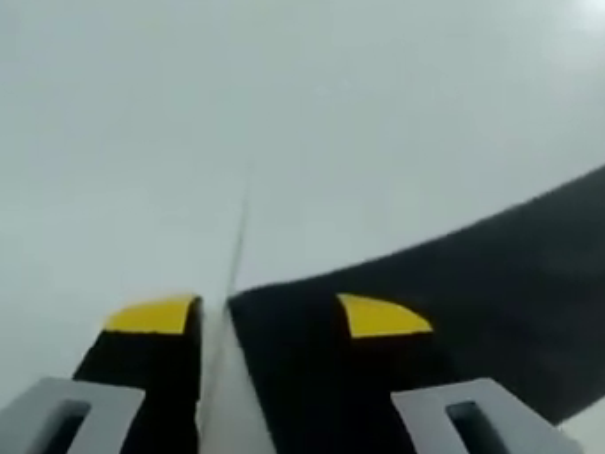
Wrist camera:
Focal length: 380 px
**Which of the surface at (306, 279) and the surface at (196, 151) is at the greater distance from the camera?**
the surface at (196, 151)

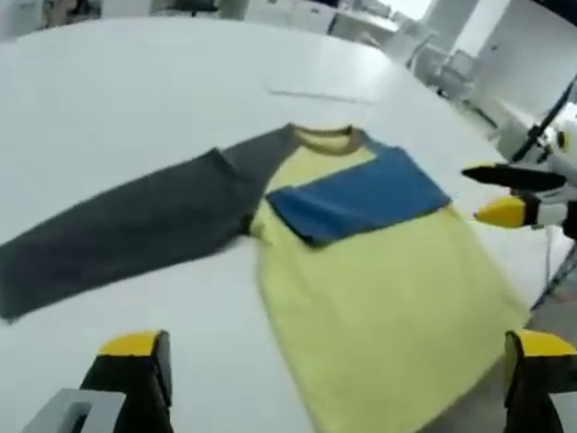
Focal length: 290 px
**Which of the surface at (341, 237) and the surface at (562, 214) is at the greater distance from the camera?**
the surface at (341, 237)

